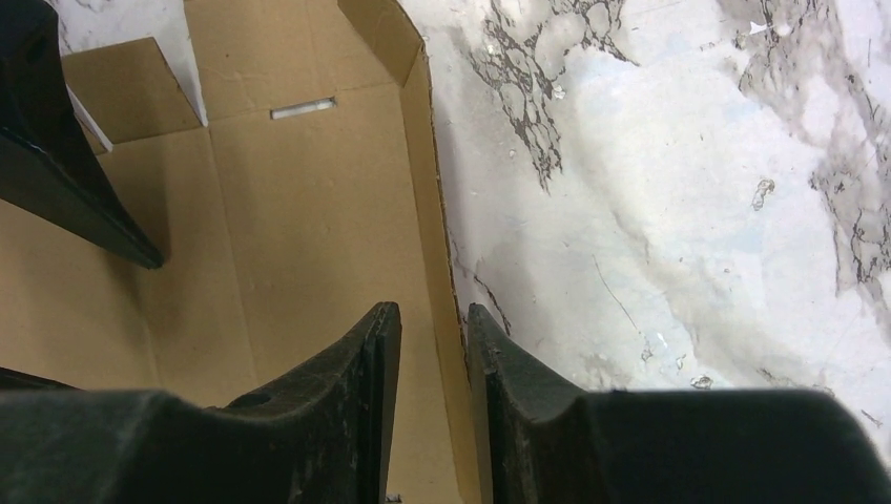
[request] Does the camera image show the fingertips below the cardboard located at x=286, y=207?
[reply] yes
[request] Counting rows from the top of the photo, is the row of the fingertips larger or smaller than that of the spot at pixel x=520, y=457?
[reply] smaller
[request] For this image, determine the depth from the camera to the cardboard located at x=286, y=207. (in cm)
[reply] roughly 19.8 cm
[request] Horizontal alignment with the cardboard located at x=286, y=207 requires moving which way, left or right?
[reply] left
